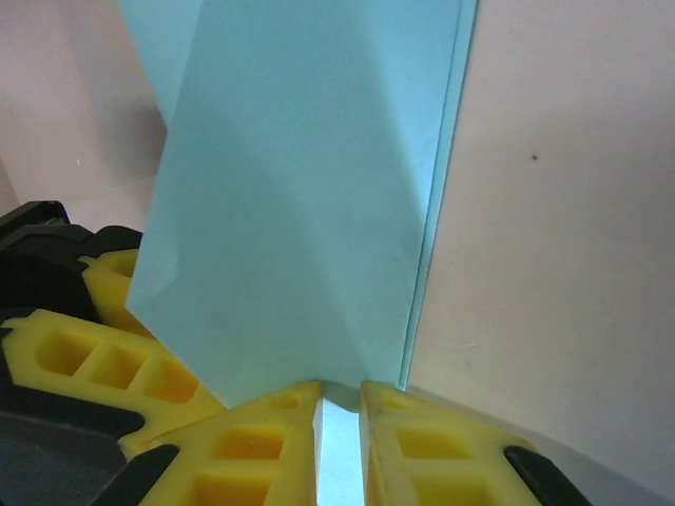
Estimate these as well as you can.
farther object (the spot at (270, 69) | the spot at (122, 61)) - the spot at (122, 61)
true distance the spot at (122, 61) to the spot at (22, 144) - 29.2 centimeters
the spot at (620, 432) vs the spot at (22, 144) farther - the spot at (22, 144)
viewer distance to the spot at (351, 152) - 7.5 centimeters
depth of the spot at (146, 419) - 8.0 centimeters
